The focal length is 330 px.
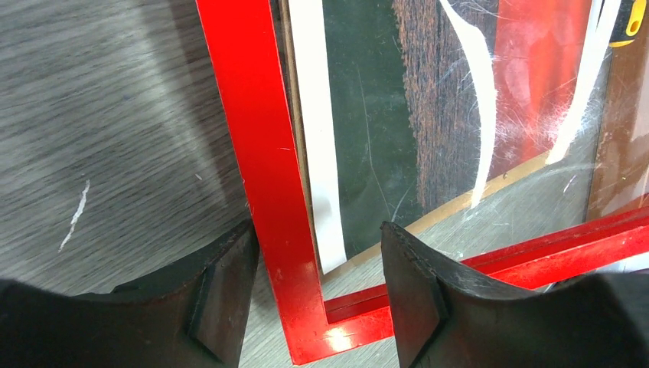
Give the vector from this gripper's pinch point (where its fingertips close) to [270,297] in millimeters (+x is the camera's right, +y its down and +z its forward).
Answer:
(-25, 39, 20)

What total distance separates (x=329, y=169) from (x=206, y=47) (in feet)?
0.240

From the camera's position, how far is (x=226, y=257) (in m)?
0.099

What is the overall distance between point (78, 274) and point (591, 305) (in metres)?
0.142

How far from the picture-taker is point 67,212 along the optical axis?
10.9 cm

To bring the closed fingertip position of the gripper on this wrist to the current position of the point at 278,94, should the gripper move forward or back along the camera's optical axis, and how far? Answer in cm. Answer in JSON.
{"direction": "back", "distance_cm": 3.5}

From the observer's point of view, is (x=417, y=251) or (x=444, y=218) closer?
(x=417, y=251)

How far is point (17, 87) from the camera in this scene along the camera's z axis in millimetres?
93

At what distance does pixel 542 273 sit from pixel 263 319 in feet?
0.506

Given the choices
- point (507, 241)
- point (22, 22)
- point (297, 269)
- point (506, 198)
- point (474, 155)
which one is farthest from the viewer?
point (507, 241)

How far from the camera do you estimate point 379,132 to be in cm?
17.2

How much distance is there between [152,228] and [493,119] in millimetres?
219

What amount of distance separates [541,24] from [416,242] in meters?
0.209

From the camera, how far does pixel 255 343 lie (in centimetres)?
17.2

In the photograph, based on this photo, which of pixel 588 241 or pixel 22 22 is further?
pixel 588 241

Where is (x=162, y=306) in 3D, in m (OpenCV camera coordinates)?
(-0.030, 0.022, 0.060)

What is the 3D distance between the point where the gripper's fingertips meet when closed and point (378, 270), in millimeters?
71

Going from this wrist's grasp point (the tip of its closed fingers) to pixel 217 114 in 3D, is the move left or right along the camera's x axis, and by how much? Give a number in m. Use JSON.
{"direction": "left", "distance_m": 0.039}

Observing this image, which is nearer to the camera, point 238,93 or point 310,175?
point 238,93

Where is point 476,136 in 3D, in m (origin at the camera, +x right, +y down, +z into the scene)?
(0.103, -0.034, 0.222)

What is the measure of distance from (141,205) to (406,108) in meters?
0.134

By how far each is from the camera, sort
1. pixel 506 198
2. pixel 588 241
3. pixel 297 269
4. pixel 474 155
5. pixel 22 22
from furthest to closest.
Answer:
pixel 506 198 → pixel 474 155 → pixel 588 241 → pixel 297 269 → pixel 22 22

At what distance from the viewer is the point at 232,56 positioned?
0.106 meters

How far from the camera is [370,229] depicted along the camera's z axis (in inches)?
7.40

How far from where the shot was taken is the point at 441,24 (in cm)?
17.6

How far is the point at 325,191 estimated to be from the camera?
0.161m

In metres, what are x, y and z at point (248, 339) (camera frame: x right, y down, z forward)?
(-0.039, 0.078, 0.169)
